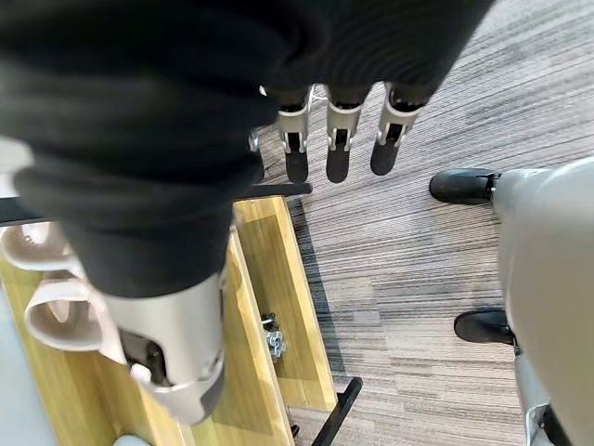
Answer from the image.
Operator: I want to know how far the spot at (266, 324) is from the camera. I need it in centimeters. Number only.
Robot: 73.9
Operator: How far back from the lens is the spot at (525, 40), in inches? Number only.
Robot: 18.9
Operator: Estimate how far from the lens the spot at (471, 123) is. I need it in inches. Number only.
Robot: 21.4
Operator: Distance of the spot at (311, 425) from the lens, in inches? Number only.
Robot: 34.7
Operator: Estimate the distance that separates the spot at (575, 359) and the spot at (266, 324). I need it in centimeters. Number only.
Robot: 65.1
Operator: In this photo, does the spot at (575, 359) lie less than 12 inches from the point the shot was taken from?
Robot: yes
